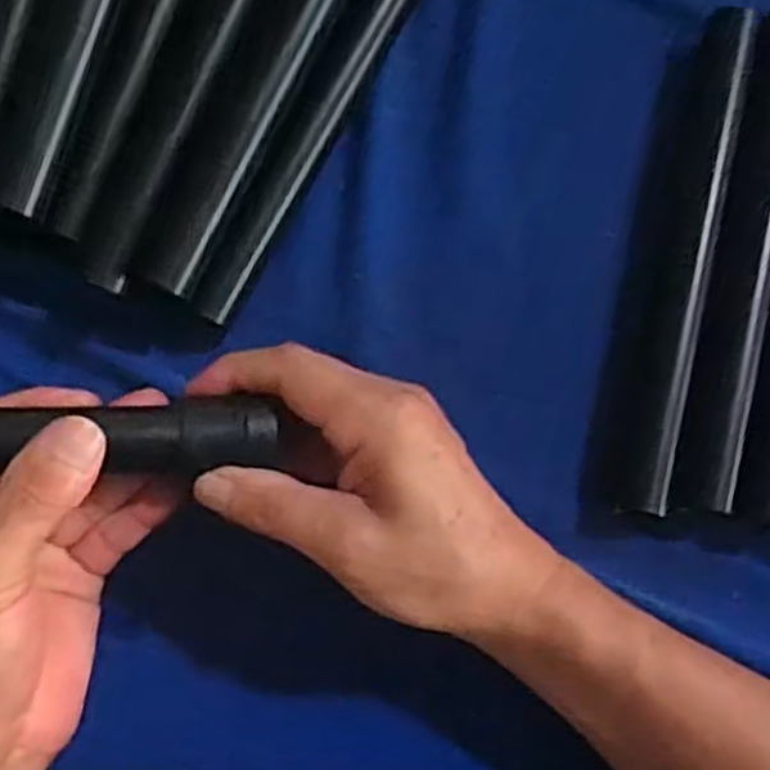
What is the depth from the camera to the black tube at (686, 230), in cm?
36.4
